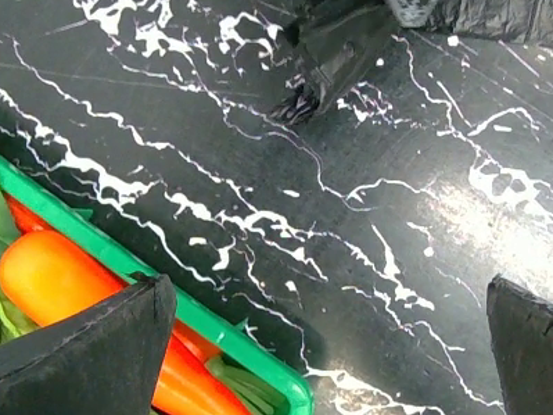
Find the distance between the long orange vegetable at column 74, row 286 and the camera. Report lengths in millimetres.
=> About 293 mm from the camera.
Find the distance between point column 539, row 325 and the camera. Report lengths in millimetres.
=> About 108 mm from the camera.
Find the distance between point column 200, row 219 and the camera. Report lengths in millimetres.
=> About 363 mm from the camera.
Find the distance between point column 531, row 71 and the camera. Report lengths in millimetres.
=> About 331 mm from the camera.
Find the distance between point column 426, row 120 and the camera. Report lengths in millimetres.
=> About 341 mm from the camera.
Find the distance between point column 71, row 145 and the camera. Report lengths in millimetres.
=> About 382 mm from the camera.
